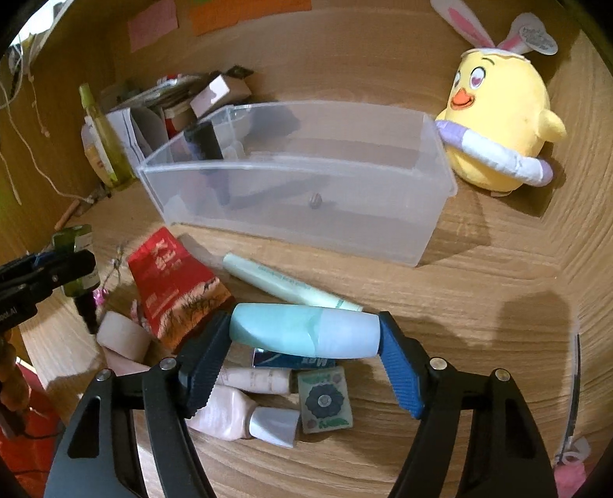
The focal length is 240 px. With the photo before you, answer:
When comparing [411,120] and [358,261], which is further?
[411,120]

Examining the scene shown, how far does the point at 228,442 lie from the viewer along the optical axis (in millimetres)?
98

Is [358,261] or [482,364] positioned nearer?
[482,364]

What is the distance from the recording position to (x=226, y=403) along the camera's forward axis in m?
0.10

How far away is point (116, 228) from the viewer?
25.0 centimetres

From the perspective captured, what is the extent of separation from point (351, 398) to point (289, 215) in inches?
5.03

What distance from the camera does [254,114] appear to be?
0.27 m

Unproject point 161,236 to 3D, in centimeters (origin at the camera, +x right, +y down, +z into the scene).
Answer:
(-13.7, -1.2, 19.6)

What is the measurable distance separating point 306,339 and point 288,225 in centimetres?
9.9

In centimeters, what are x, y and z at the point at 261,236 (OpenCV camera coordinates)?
(-3.8, -1.1, 20.3)

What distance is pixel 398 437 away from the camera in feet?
0.31

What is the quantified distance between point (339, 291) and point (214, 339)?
0.316ft

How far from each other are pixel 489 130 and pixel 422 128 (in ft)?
0.26

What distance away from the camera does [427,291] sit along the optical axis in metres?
0.15

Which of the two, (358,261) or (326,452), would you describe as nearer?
(326,452)

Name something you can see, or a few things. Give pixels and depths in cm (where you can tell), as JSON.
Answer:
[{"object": "red packet", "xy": [173, 285], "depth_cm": 14.3}, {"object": "pale green tube", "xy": [290, 287], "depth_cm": 15.2}, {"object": "flowered square tin", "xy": [325, 404], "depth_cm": 10.3}, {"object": "yellow plush chick", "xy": [500, 125]}]

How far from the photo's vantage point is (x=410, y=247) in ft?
0.51

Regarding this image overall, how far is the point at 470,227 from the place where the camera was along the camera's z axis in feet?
0.63
